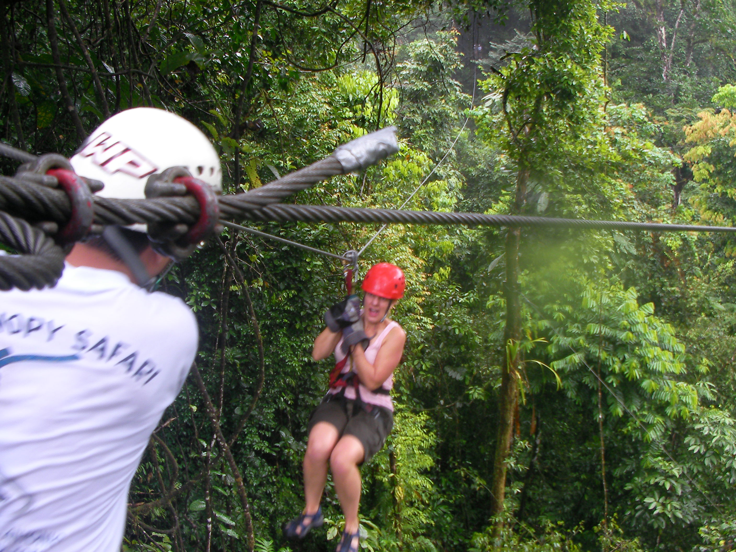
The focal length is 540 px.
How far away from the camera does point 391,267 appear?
205cm

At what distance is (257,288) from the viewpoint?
497 cm

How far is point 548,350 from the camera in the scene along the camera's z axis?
21.7 ft

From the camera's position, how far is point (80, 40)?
5.90ft

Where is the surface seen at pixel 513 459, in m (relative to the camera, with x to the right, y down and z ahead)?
(1.67, 2.10, 6.20)

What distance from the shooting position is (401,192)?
6625 millimetres

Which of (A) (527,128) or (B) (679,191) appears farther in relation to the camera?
(B) (679,191)

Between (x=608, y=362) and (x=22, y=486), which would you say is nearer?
(x=22, y=486)

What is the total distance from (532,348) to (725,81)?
1178 centimetres

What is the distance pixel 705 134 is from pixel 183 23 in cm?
1007

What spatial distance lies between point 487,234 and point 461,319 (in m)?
1.23

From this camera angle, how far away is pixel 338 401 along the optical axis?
2137 millimetres

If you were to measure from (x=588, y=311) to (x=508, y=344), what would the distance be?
1753 mm

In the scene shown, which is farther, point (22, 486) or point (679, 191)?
point (679, 191)

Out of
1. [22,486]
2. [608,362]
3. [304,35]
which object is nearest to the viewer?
[22,486]

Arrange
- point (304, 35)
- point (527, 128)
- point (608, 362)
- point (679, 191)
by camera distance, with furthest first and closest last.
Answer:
point (679, 191), point (608, 362), point (527, 128), point (304, 35)

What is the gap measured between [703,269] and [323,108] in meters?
7.09

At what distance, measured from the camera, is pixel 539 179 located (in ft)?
17.5

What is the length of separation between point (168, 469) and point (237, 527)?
2.43 meters

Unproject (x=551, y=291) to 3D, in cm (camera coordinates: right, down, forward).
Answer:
(228, 19, 674)

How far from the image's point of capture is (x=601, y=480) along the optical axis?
717 cm

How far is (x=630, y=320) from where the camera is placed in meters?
6.26

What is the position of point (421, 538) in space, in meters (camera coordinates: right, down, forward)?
(0.57, 2.80, 5.77)
